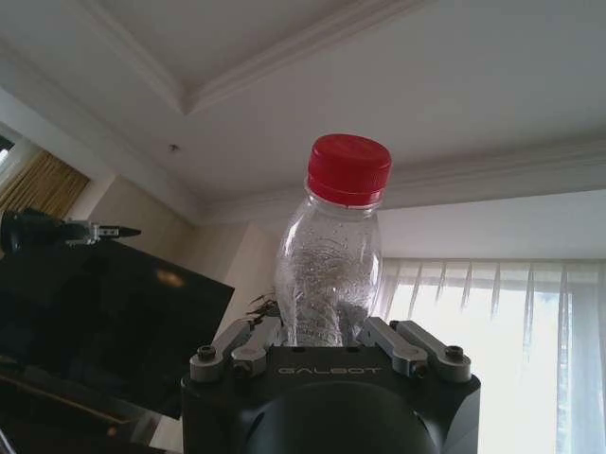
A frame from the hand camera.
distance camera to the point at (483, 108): 1.73 metres
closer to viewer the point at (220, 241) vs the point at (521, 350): the point at (521, 350)
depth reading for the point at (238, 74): 2.17 metres
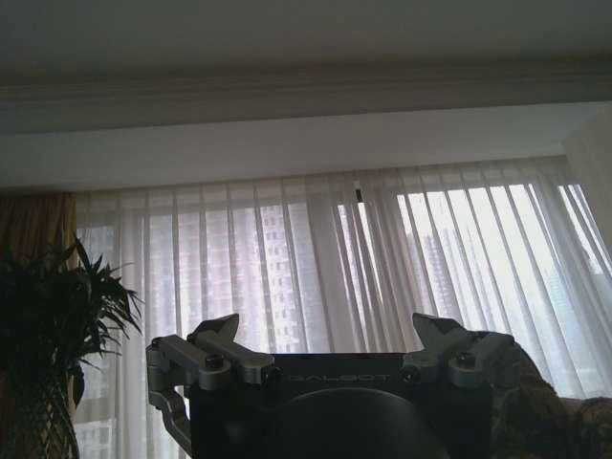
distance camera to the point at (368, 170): 2.92 metres
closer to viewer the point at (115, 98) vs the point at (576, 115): the point at (115, 98)
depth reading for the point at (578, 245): 2.87 metres
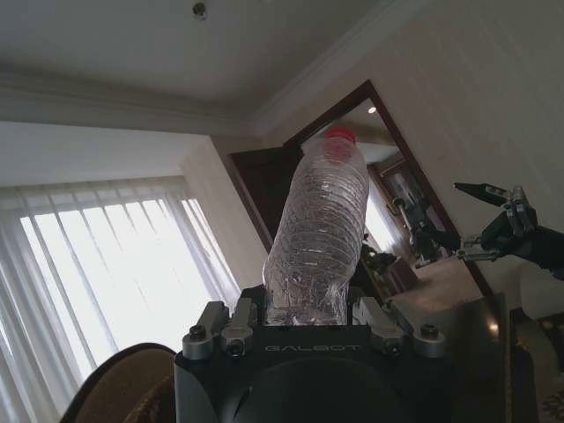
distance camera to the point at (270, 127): 3.21 metres
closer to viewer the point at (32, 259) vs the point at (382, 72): the point at (32, 259)
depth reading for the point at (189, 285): 3.01 metres
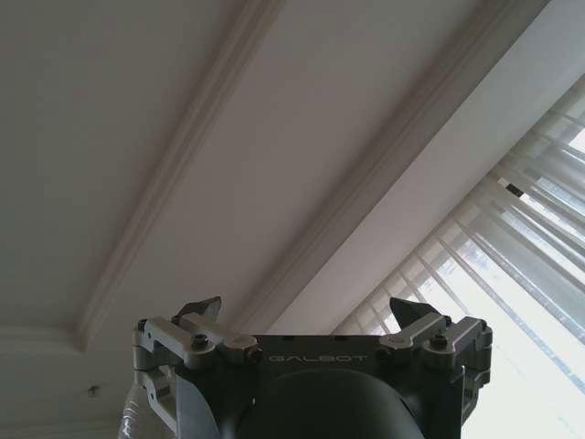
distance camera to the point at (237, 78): 1.08 metres
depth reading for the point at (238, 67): 1.07 metres
